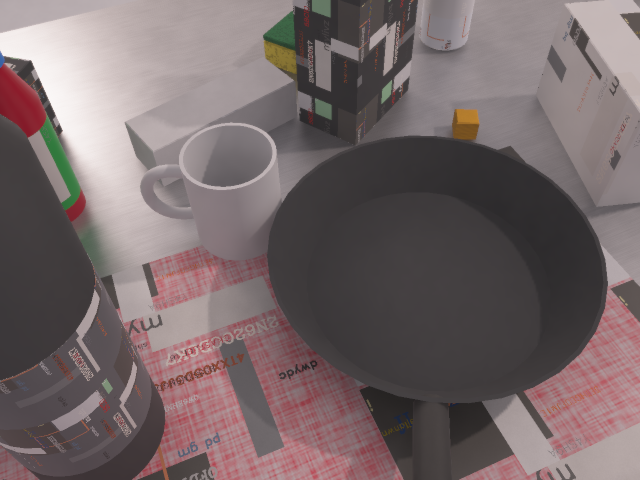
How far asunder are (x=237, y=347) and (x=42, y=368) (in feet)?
0.613

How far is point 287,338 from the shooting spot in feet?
1.467

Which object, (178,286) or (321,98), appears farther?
(321,98)

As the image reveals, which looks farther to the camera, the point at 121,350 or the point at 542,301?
the point at 542,301

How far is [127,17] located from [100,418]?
55.4 centimetres

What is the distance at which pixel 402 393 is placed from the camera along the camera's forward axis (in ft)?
1.215

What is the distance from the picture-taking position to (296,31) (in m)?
0.524

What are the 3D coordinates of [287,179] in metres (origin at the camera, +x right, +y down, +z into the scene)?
(-0.029, -0.055, 0.552)

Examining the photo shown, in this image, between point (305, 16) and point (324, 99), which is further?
point (324, 99)

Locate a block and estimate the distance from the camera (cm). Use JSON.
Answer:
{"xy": [211, 105], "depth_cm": 55.3}

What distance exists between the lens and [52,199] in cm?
24.9

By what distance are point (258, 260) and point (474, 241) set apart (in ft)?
0.576

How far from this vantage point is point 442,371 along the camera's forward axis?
1.390 ft

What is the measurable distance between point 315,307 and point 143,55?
388 millimetres

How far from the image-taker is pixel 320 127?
23.23 inches

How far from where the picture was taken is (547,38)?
684 millimetres

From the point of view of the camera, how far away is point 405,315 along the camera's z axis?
0.453 metres

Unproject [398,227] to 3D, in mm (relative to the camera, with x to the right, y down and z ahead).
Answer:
(65, -10, 507)
